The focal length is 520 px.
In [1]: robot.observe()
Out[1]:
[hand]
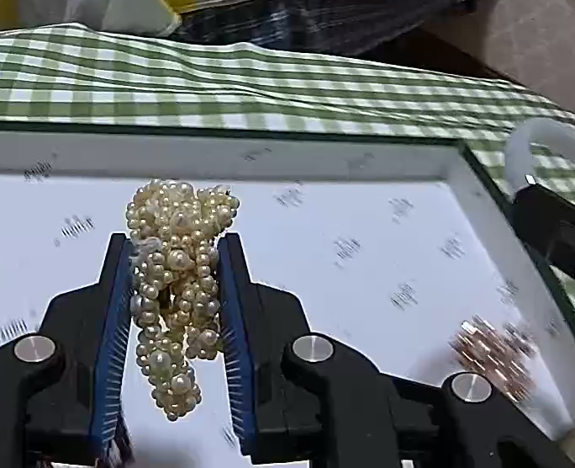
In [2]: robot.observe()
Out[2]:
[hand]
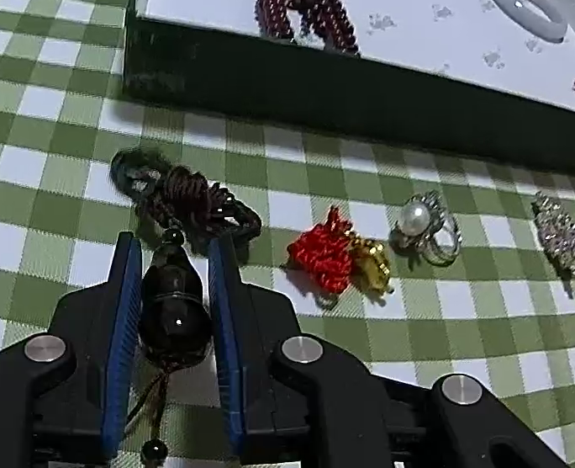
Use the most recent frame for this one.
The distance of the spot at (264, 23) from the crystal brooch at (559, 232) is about 6.1 inches.
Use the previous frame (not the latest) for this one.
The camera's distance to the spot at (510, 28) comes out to 60.8 inches.
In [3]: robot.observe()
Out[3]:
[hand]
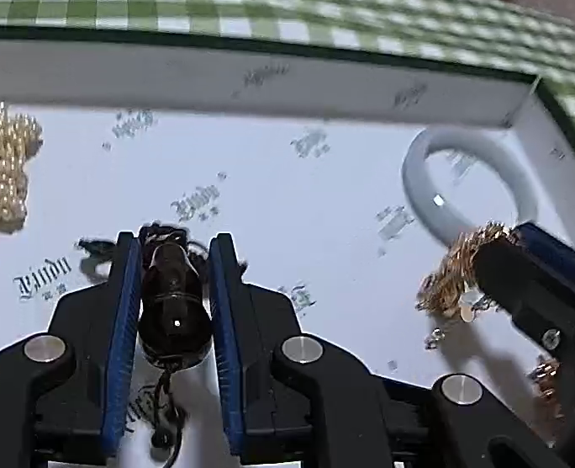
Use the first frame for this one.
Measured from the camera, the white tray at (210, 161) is 11.8 inches away.
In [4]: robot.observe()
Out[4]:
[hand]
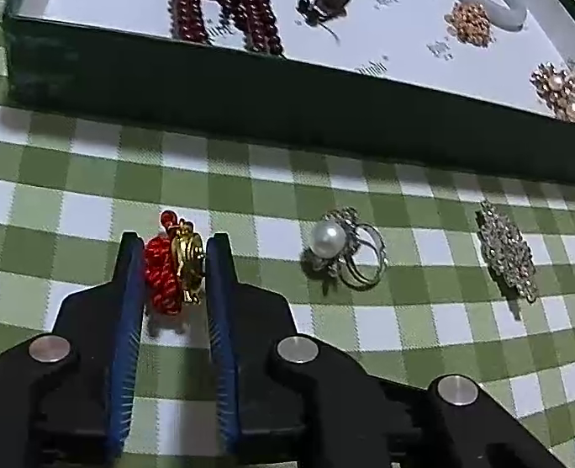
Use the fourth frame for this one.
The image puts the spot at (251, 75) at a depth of 5.8 inches.
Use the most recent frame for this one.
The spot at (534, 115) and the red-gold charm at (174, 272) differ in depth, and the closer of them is the red-gold charm at (174, 272).
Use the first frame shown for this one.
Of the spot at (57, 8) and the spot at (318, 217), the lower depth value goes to the spot at (318, 217).
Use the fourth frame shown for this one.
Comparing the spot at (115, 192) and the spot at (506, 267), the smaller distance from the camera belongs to the spot at (115, 192).
